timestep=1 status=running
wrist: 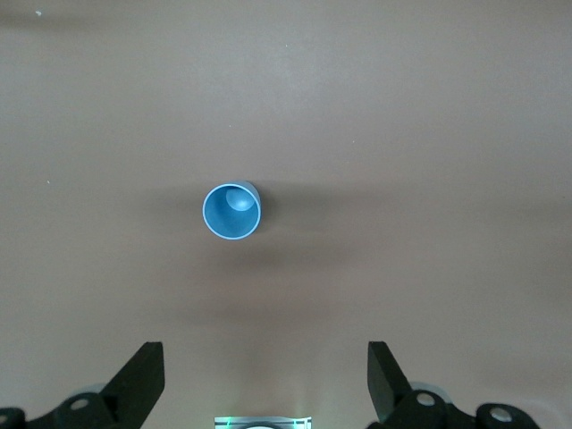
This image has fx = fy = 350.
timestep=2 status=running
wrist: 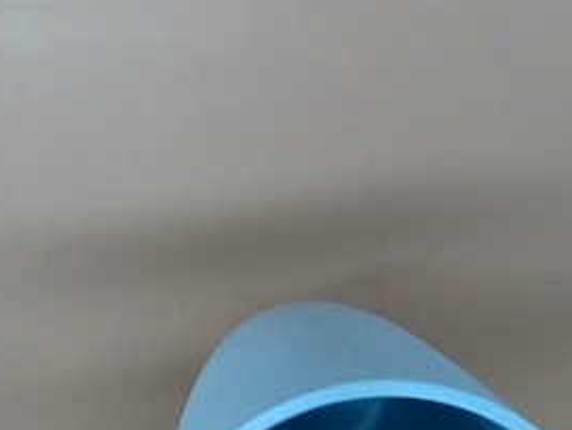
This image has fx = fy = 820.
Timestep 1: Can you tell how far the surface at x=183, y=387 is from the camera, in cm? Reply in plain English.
That's 67.4 cm.

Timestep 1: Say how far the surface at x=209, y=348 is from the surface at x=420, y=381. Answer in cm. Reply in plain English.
Best guess: 41.9 cm.

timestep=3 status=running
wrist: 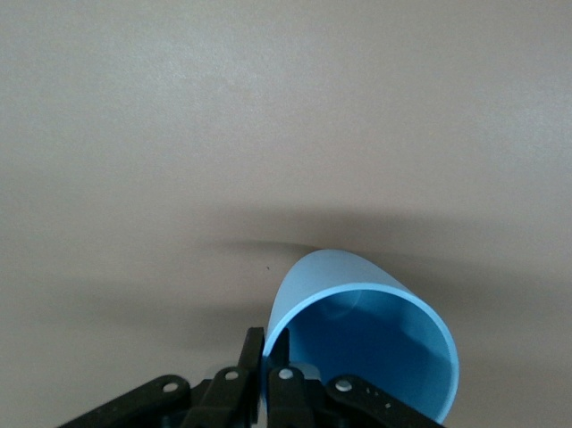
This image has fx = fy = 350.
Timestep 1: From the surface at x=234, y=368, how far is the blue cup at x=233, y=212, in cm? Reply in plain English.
Straight line: 31.4 cm.

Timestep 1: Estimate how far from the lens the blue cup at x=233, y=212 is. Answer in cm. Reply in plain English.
It's about 56.3 cm away.

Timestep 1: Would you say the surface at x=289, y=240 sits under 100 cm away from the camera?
Yes.

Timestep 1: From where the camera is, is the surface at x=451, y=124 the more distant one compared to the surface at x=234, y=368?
No.

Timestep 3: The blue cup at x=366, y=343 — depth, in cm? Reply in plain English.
I'd estimate 21.1 cm.

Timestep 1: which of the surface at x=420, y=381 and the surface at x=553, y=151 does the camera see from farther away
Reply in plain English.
The surface at x=420, y=381.

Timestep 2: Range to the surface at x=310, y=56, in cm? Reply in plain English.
Estimated at 37.1 cm.

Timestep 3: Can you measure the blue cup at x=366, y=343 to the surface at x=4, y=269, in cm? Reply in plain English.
Roughly 25.6 cm in a straight line.

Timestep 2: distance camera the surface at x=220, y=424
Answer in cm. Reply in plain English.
14.5 cm or so.

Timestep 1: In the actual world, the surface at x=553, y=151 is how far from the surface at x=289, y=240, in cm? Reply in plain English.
approx 45.8 cm

